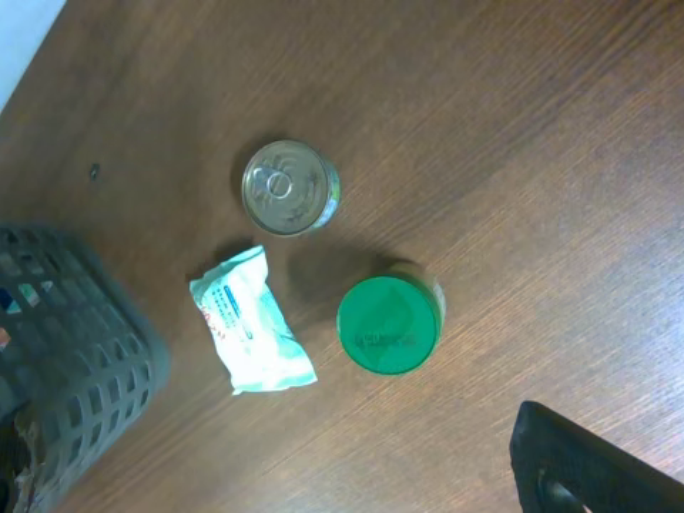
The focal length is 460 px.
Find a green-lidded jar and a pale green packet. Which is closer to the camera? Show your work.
Green-lidded jar: pixel (391, 315), depth ≈ 29.7 cm
Pale green packet: pixel (261, 351), depth ≈ 38.3 cm
Compare the depths: 29.7 < 38.3
Closer: green-lidded jar
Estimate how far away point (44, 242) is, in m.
0.446
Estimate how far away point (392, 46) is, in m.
0.358
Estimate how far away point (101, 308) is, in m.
0.435
